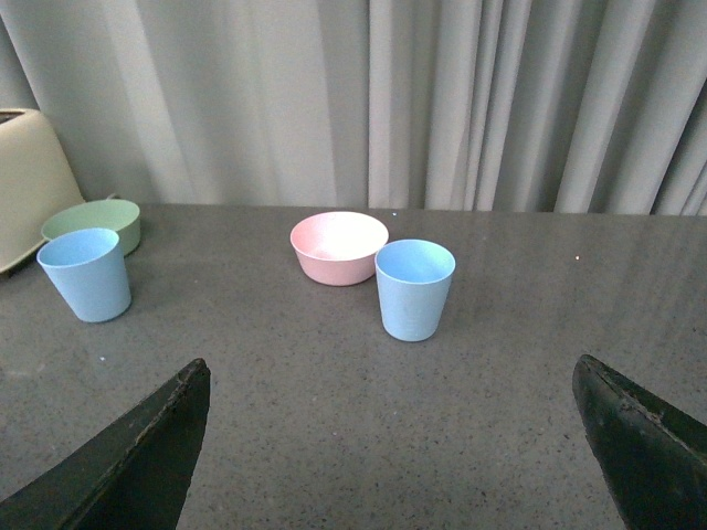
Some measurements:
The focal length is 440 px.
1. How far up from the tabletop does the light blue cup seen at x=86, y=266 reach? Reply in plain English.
In this pose, the height of the light blue cup seen at x=86, y=266 is 81 mm.
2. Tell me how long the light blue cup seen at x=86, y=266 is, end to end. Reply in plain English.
Measured end to end, the light blue cup seen at x=86, y=266 is approximately 104 mm.
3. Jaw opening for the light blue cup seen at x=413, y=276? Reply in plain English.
Measured across, the light blue cup seen at x=413, y=276 comes to 67 mm.
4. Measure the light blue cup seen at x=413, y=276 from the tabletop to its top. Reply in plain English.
As it sits, the light blue cup seen at x=413, y=276 is 83 mm tall.
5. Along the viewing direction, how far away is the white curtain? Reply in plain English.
The camera sees the white curtain at a depth of 596 mm.
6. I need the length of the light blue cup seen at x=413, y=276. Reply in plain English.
The longest measurement of the light blue cup seen at x=413, y=276 is around 104 mm.
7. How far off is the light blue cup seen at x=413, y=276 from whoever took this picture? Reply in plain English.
The range from the camera to the light blue cup seen at x=413, y=276 is 470 mm.
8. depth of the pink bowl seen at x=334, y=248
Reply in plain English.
The pink bowl seen at x=334, y=248 has a depth from the camera of 600 mm.
